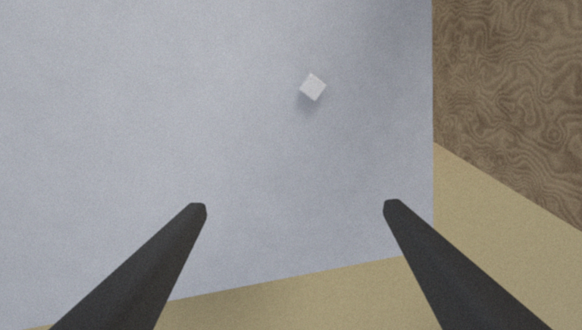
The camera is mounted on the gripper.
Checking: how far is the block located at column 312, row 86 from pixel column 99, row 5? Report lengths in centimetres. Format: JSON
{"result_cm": 23.8}
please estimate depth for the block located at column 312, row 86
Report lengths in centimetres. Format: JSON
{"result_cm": 27.9}
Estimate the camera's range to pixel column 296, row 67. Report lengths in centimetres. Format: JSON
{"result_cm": 29.2}
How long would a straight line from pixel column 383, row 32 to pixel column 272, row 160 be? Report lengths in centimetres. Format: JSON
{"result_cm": 20.2}
